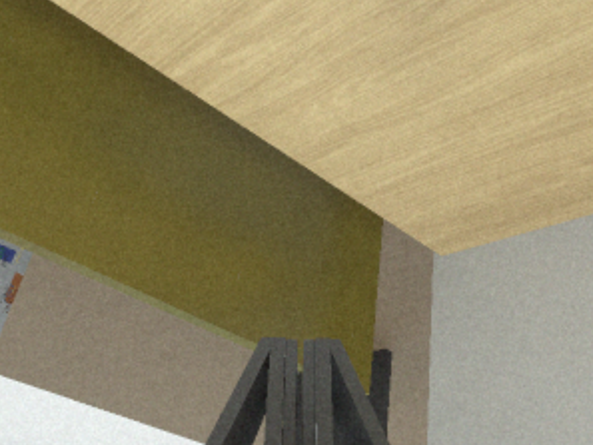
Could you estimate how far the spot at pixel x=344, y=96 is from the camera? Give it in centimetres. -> 60.3 centimetres.
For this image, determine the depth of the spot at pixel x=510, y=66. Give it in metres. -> 0.541 metres.
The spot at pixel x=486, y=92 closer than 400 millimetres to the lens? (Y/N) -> N.
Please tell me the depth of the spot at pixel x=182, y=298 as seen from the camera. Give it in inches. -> 28.0 inches.
